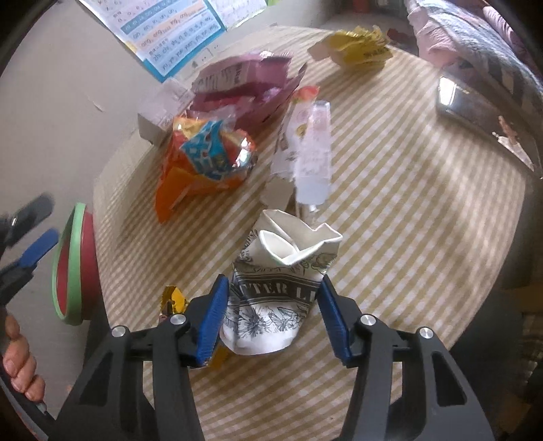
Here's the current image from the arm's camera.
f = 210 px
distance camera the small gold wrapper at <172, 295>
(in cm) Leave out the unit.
13.7
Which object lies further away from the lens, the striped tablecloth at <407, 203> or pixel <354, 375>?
striped tablecloth at <407, 203>
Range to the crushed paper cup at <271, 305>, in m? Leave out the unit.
0.110
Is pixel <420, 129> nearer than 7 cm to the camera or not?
No.
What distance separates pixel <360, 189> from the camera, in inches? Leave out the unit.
5.6
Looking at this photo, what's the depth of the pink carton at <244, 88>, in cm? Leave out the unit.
16.1
